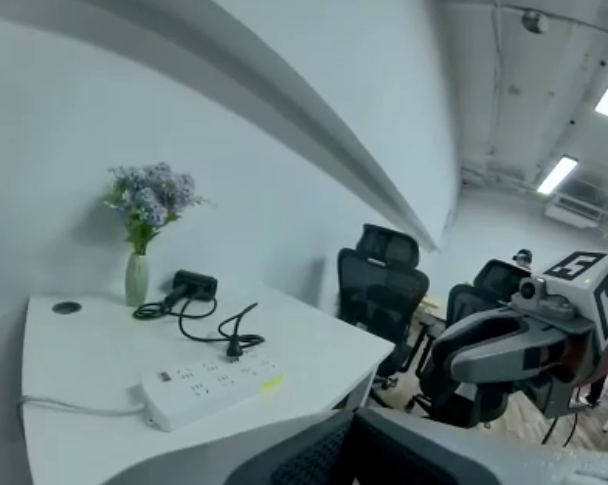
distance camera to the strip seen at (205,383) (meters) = 0.30
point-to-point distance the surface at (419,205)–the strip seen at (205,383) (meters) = 2.38
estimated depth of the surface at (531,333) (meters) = 0.13
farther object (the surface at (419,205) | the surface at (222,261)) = surface at (419,205)
